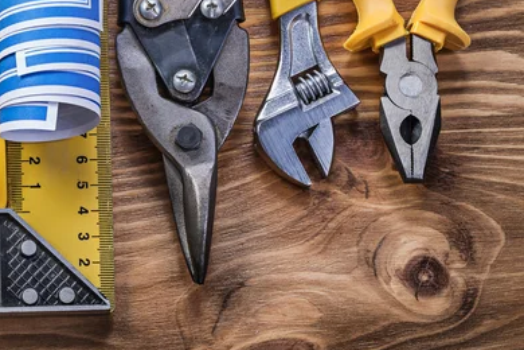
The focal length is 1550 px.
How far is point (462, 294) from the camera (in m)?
0.61
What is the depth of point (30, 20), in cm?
57.5
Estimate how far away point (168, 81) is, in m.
0.60
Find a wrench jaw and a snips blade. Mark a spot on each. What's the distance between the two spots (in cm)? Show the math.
Wrench jaw: at (301, 100), depth ≈ 60.0 cm
Snips blade: at (188, 136), depth ≈ 59.1 cm
Difference across the image ≈ 4.6 cm
Depth difference = 60.0 − 59.1 = 0.9 cm
Total distance = √(difference across the image² + depth difference²) = √(4.6² + 0.9²) = 4.7 cm
